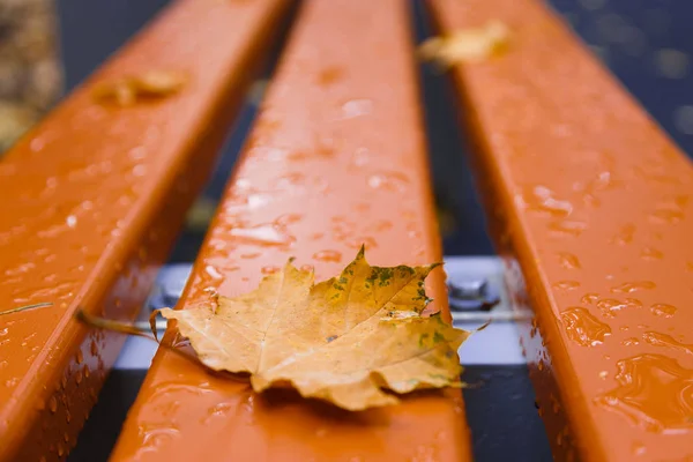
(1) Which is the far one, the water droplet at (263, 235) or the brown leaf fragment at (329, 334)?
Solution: The water droplet.
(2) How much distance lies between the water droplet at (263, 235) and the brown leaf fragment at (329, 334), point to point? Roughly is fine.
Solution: Approx. 0.07 metres.
